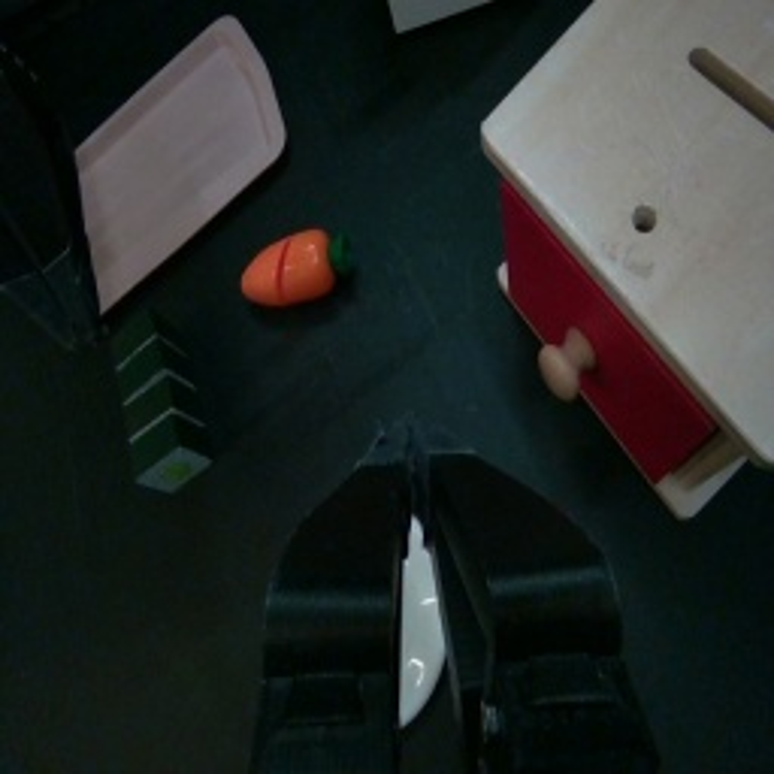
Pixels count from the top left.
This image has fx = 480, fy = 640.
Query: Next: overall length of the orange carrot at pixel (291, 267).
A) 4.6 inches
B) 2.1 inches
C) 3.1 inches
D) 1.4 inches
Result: C
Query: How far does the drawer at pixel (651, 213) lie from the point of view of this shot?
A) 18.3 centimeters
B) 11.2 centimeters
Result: A
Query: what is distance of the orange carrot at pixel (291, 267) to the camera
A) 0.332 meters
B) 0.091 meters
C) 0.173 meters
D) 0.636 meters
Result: A
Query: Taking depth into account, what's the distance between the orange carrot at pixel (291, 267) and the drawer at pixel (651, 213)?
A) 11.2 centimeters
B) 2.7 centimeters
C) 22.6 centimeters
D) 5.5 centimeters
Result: C
